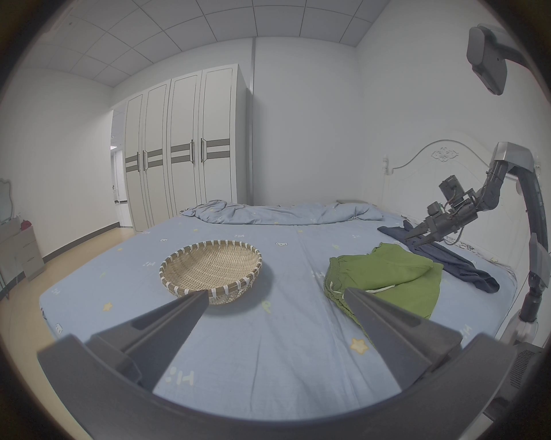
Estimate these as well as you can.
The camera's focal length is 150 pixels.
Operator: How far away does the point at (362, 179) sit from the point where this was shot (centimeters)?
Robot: Estimated at 182.8 centimeters.
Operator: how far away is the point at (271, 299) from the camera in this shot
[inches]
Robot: Depth: 13.5 inches.
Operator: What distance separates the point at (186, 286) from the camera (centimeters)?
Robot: Maybe 33.5 centimeters.
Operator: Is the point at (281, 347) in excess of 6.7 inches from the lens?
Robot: yep
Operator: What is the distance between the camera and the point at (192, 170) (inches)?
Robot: 52.7 inches from the camera.
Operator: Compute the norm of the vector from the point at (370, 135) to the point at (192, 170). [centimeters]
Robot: roughly 212.4 centimeters
